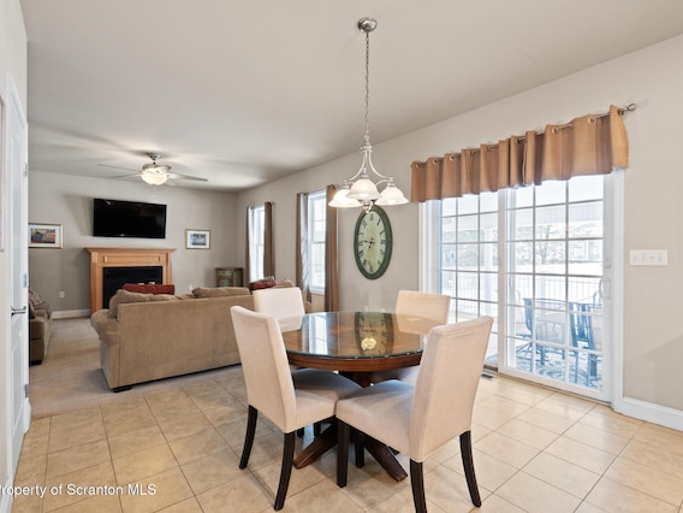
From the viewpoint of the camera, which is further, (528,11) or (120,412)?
(120,412)

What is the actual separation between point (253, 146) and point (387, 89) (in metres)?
2.22

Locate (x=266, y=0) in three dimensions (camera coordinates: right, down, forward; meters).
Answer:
(-0.44, -1.50, 2.02)

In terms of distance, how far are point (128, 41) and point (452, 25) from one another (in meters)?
2.23

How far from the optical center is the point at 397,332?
2142 millimetres

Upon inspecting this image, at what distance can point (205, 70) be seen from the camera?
2.77 m

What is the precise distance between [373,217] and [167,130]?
274 centimetres

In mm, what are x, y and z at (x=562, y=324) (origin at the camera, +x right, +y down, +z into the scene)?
(1937, 598, 3140)

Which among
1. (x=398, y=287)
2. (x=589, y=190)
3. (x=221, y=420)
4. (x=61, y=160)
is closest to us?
(x=221, y=420)

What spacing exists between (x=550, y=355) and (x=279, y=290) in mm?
2491

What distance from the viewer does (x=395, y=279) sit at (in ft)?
14.5

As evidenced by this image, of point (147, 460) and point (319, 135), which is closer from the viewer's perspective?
point (147, 460)

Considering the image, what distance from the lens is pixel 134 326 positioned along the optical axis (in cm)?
297

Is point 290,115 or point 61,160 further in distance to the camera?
point 61,160

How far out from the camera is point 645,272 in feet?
8.62

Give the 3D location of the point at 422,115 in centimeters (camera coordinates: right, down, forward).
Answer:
(85, -150, 371)

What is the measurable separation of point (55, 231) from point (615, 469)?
811 cm

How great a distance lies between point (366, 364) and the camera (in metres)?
1.68

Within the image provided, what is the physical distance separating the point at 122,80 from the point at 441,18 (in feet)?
8.55

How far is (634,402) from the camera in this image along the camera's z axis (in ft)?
8.67

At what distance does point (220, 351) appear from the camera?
11.5 feet

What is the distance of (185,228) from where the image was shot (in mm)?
7644

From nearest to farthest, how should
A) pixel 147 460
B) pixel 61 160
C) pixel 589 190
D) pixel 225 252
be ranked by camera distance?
pixel 147 460 < pixel 589 190 < pixel 61 160 < pixel 225 252
